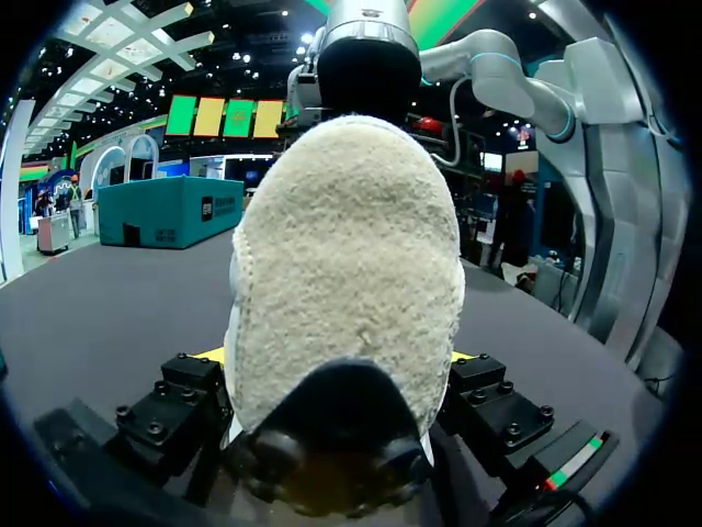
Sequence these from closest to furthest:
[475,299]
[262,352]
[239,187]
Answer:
[262,352]
[475,299]
[239,187]

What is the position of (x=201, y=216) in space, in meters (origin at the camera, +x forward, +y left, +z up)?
(0.423, 0.306, 0.099)

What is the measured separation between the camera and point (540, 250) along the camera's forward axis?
5.585 ft

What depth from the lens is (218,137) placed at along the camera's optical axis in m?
4.062

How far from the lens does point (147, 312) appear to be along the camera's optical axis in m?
0.158

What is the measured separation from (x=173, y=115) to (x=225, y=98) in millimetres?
1350

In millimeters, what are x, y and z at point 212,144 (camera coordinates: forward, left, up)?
(4056, 2927, 2628)

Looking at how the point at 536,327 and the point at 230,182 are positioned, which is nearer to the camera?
the point at 536,327

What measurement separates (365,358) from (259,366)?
0.026 metres

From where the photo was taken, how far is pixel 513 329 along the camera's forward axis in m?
0.196

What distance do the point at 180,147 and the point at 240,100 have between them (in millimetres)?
1760

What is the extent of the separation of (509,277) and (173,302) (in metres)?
2.328

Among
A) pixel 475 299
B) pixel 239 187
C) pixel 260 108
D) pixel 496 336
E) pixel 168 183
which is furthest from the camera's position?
pixel 260 108

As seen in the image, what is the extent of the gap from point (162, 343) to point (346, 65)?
0.228 metres

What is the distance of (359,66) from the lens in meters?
0.104

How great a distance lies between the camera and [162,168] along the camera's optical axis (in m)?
3.824

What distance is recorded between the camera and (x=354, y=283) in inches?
2.12

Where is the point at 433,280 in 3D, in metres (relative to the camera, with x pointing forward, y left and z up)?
(0.057, -0.023, -0.005)

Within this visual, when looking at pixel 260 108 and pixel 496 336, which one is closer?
pixel 496 336

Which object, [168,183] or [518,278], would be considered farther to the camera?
[518,278]

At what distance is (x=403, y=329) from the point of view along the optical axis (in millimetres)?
53

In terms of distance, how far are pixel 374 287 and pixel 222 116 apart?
229.19 inches

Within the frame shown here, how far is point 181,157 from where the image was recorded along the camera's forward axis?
3931mm
